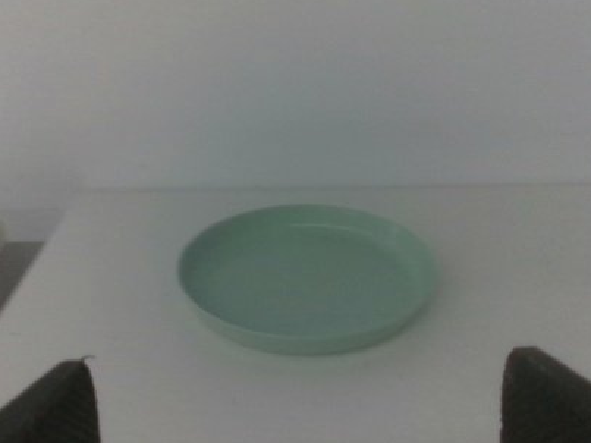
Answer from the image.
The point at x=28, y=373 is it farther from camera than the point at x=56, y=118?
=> no
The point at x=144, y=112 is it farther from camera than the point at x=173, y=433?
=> yes
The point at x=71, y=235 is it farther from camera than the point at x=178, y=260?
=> yes
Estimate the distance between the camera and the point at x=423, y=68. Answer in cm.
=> 59 cm
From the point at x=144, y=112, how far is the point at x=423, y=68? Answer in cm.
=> 25 cm
